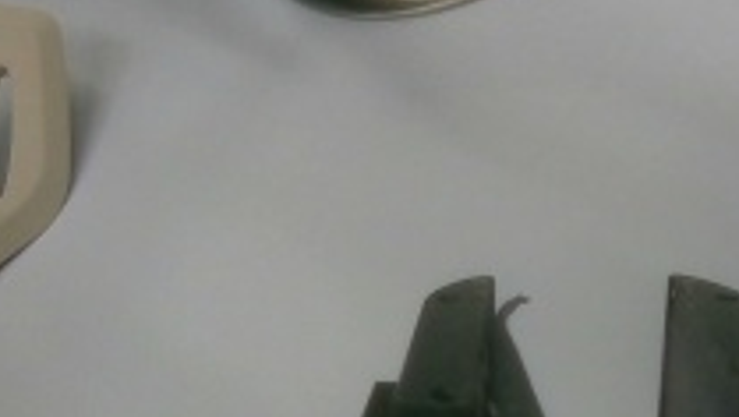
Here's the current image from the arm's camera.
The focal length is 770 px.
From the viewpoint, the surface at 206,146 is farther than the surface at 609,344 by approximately 9.3 cm.
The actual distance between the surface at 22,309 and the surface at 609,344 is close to 19.6 cm.
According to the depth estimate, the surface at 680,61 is 23.3 cm from the camera.
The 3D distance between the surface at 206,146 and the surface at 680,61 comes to 16.4 cm.
